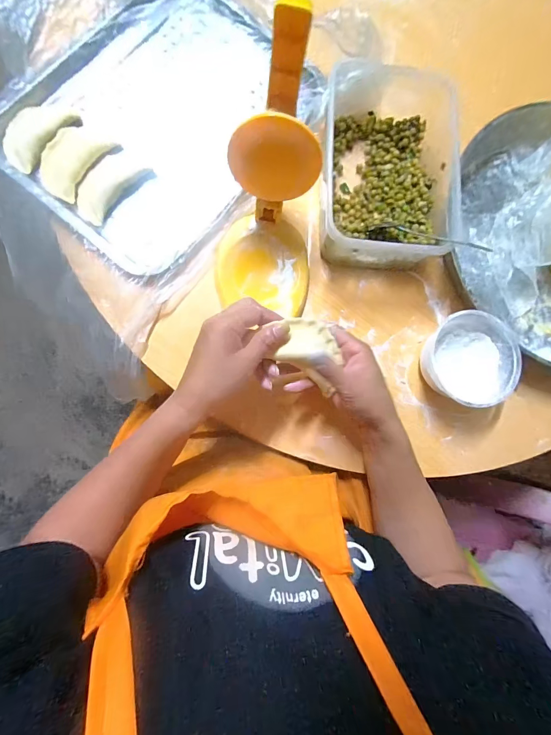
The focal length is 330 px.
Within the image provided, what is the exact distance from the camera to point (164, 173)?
46.7 cm

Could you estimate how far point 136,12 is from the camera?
1.482 ft

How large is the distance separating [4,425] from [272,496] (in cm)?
115.3

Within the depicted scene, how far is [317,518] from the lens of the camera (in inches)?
10.79

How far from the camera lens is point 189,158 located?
0.475 meters

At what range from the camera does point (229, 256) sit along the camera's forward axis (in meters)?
0.423

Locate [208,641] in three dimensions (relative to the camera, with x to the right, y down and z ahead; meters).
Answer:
(-0.038, 0.157, 0.189)

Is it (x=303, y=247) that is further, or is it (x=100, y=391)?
(x=100, y=391)

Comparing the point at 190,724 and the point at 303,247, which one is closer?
the point at 190,724

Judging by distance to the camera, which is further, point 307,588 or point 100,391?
point 100,391

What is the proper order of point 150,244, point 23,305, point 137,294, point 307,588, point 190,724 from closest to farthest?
point 190,724 < point 307,588 < point 137,294 < point 150,244 < point 23,305

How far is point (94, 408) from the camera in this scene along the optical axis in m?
1.116

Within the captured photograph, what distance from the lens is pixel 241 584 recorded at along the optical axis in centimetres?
22.5

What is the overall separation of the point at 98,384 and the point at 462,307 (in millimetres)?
1090

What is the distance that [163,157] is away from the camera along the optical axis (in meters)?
0.466

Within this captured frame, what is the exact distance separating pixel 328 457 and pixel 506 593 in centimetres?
77.5

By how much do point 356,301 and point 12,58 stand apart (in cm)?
53.6

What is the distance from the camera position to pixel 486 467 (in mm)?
453

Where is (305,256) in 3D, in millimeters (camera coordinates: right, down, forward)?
(40, -147, 440)

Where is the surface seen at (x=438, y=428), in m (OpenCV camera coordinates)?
(0.218, 0.081, 0.442)

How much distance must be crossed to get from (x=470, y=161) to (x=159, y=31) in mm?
473

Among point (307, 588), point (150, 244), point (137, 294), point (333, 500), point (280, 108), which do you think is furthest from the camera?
point (150, 244)

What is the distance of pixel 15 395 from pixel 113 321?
91.4cm
